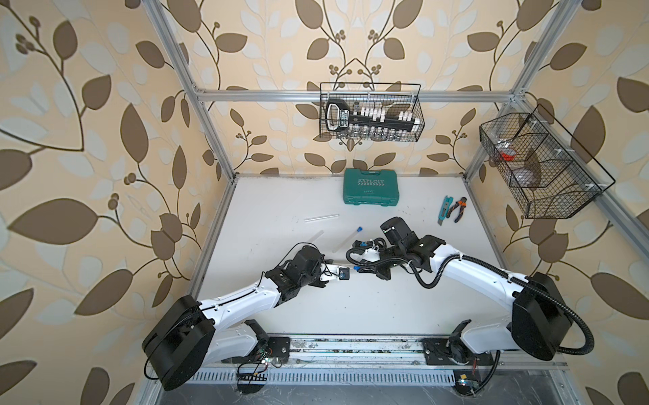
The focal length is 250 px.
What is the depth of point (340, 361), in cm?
74.3
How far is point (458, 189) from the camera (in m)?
1.170
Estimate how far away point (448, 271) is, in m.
0.553
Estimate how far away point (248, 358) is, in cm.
64.2
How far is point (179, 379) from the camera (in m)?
0.417
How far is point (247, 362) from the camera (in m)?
0.731
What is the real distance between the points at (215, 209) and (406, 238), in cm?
89.0
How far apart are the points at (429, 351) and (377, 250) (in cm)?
35.8
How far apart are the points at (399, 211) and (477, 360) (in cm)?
57.5
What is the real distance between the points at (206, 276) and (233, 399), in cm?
40.9
